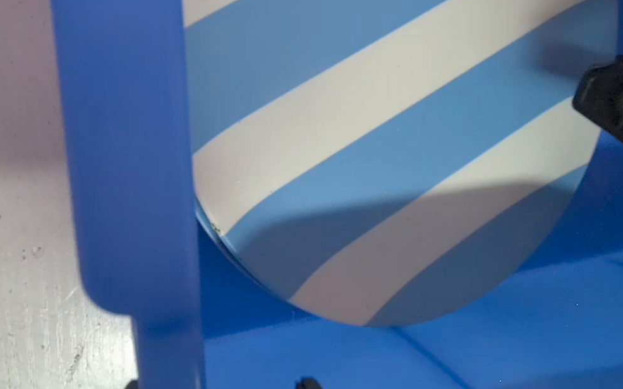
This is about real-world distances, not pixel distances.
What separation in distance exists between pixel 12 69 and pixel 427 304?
0.18 metres

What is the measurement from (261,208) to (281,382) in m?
0.06

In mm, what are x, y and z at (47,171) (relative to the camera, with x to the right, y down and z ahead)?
(-96, -8, 138)

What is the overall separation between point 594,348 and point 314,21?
0.510 feet

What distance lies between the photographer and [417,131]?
0.580ft

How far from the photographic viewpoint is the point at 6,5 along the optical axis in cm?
12.2

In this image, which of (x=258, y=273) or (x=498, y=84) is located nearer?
(x=258, y=273)

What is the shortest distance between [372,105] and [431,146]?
0.03 metres

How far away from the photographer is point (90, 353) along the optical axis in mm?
158

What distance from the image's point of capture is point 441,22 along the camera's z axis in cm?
17.2

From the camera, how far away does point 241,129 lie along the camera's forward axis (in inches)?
5.61

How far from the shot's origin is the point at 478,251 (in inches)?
7.99

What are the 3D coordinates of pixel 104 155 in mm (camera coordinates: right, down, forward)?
(-33, -6, 62)

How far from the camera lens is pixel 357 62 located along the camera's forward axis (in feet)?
0.52

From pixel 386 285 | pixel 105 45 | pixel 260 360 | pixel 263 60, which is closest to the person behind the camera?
pixel 105 45

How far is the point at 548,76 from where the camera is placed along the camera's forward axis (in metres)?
0.20

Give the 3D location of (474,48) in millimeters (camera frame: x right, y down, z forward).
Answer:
(62, -54, 182)

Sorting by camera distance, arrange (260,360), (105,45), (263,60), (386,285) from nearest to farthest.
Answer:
(105,45)
(263,60)
(260,360)
(386,285)

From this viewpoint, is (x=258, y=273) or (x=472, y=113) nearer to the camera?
(x=258, y=273)

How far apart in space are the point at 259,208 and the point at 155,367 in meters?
0.08

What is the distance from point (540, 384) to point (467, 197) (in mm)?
66

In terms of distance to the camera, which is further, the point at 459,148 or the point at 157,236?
the point at 459,148

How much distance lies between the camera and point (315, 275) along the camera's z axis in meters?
0.17
